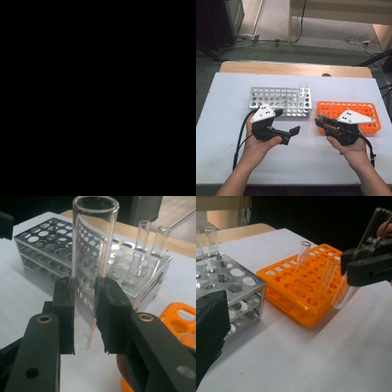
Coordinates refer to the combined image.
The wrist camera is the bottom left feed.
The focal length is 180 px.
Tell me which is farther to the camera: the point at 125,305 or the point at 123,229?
the point at 123,229

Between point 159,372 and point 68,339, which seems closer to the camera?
point 159,372

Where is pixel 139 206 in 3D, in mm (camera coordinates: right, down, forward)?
(335, -727, 1528)

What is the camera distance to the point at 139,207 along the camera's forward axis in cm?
153.3

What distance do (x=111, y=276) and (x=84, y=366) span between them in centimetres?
11.7

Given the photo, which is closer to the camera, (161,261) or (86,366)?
(86,366)

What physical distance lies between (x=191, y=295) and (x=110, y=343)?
0.899 ft

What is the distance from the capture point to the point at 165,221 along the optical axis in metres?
2.074

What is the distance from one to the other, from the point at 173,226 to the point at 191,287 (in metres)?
1.903

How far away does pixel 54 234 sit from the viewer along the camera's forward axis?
0.303m

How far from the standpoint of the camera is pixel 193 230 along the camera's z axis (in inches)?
76.73

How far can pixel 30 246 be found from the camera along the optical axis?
284 mm

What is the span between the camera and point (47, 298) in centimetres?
29.7

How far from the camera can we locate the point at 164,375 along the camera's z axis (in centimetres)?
4.9

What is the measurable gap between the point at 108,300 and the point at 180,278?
11.88 inches

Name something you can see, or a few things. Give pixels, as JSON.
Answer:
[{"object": "clear glass test tube", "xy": [91, 249]}]

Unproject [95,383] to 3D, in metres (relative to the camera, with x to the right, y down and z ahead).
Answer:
(-0.004, 0.103, 0.206)

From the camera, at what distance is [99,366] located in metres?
0.221
